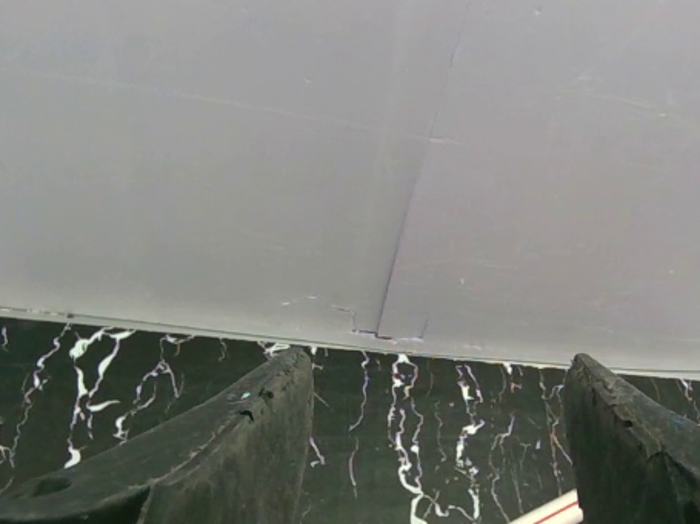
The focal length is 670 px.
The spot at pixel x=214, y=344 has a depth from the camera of 61.9 cm.
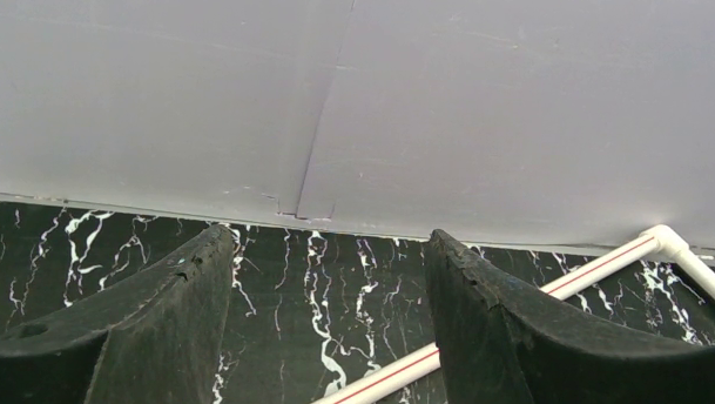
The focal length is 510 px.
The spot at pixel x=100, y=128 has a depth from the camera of 51.7 cm.
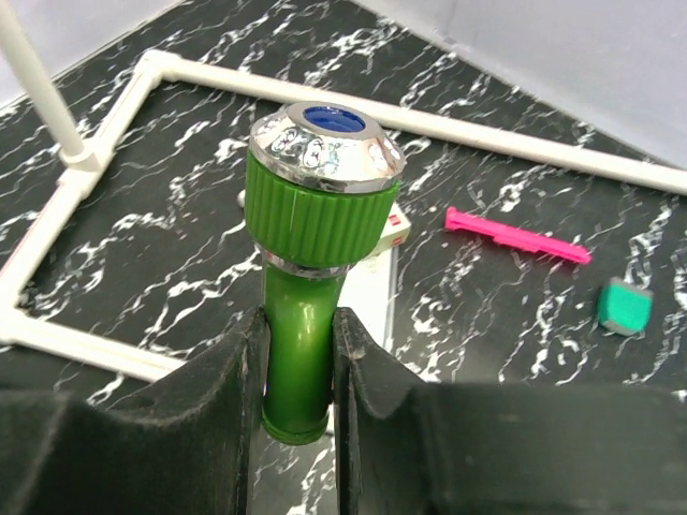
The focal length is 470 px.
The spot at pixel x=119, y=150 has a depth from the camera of 55.3 cm.
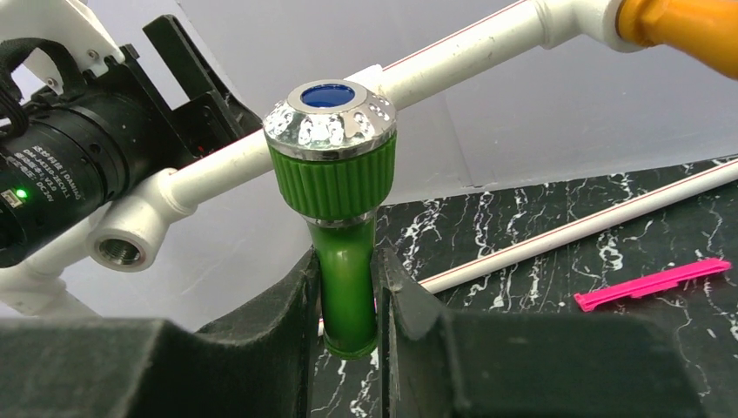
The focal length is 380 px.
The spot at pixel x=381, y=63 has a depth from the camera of 63.1 cm.
